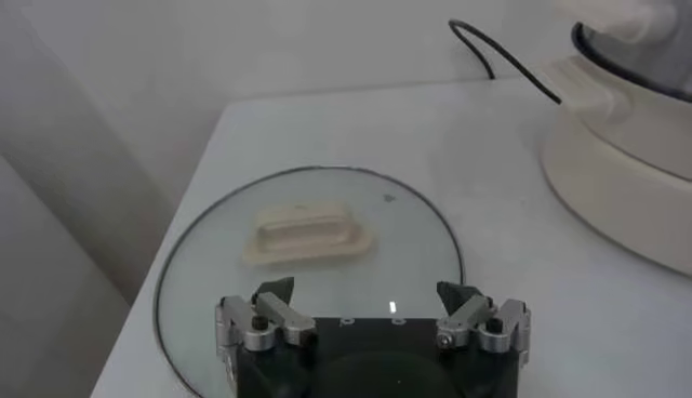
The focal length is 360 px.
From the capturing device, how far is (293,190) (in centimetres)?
40.9

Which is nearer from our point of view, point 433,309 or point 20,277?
point 433,309

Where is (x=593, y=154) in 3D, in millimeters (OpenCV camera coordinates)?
(225, -43, 324)

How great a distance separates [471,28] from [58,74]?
23.71 inches

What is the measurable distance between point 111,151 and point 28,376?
35.5cm

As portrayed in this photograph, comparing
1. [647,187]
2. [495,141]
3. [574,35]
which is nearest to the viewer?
[647,187]

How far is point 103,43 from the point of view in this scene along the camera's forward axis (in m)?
0.509

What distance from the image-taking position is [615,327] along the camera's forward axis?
278 millimetres

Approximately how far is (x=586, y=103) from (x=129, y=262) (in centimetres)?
84.6

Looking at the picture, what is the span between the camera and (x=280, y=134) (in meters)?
0.511

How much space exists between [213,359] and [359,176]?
0.243 meters

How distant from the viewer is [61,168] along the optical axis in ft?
2.018

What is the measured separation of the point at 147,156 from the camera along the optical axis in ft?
2.038

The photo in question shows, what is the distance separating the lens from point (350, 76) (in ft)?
1.923

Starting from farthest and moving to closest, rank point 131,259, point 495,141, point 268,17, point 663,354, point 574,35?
point 131,259
point 268,17
point 495,141
point 574,35
point 663,354

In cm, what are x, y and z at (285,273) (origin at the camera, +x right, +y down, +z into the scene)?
(-5.7, 6.7, 32.8)

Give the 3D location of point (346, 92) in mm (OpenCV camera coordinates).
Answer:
(-2, -182, 599)

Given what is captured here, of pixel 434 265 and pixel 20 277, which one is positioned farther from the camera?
pixel 20 277

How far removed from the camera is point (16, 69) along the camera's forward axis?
20.16 inches

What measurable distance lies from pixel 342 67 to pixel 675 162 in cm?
44.3

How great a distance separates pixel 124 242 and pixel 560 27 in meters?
0.893

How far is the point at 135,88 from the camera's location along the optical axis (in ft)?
1.811

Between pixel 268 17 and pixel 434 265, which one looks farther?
pixel 268 17
